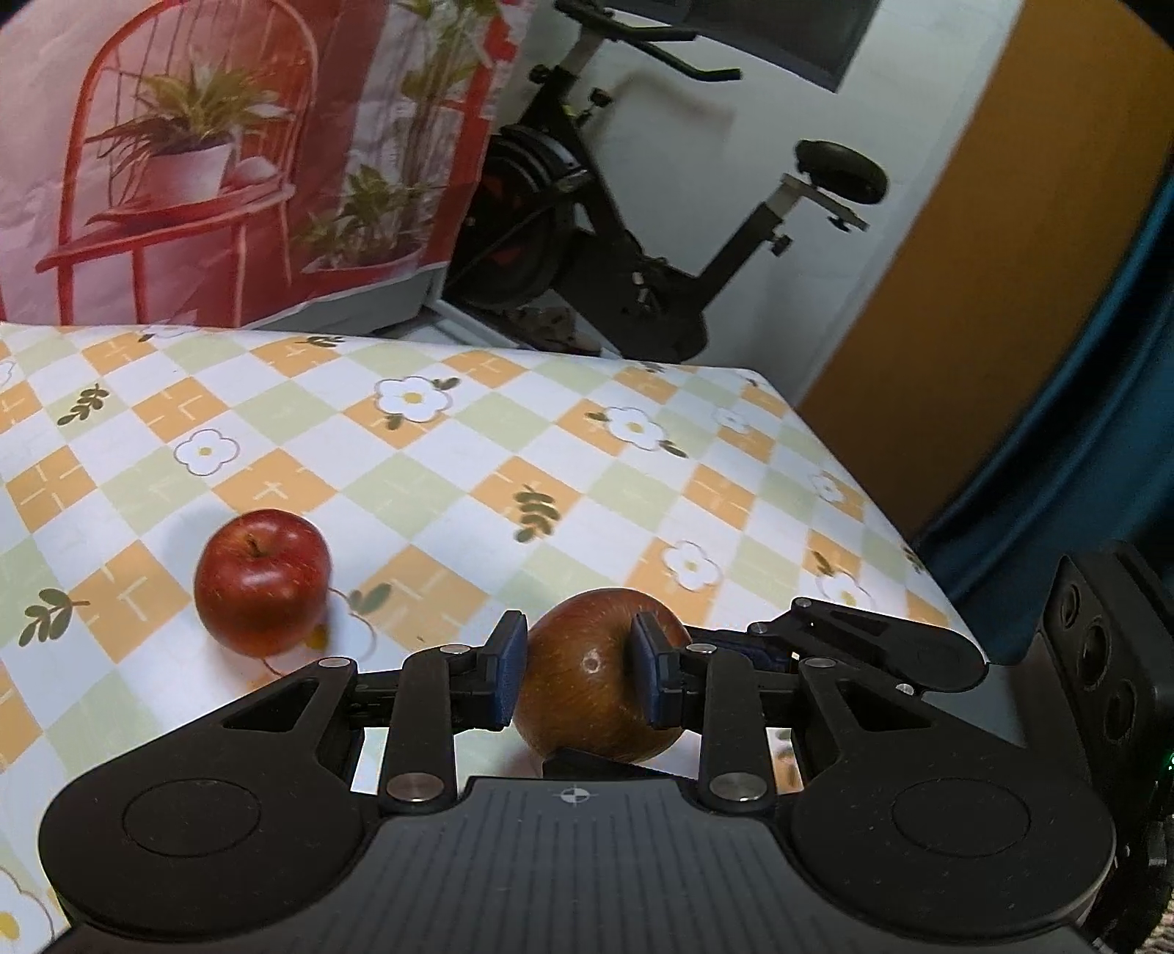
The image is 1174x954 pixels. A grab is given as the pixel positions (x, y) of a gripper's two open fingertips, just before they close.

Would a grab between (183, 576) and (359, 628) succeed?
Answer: Yes

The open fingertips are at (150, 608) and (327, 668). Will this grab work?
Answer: No

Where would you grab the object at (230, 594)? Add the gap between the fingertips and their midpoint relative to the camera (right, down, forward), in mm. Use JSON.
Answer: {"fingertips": [[178, 613], [357, 580]], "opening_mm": 88, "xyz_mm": [-137, 45, 213]}

